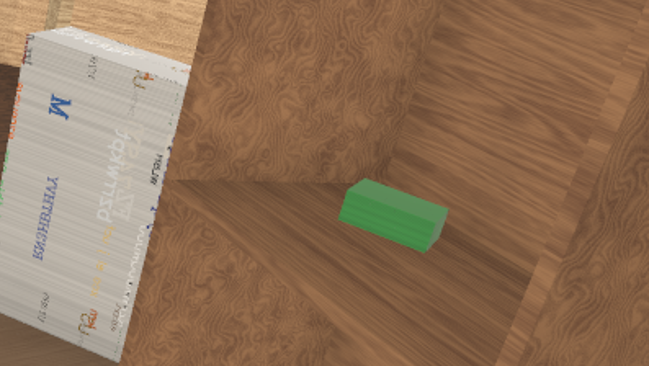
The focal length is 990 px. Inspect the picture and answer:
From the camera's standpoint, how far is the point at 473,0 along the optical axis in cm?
59.3

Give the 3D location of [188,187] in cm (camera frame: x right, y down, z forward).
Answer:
(-7.3, 0.2, 53.0)

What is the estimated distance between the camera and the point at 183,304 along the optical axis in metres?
0.58

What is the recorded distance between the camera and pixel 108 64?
64.3 cm

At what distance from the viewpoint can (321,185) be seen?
60.1 centimetres

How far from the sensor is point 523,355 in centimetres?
36.6

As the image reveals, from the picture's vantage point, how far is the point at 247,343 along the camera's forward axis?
624 mm

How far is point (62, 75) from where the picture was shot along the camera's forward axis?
65.2cm

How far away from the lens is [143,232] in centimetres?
66.4

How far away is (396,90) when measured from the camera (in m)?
0.61

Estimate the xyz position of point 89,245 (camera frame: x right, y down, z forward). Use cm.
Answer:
(-16.3, 4.3, 67.6)

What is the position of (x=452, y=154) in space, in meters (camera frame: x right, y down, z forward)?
(0.073, -0.016, 0.601)
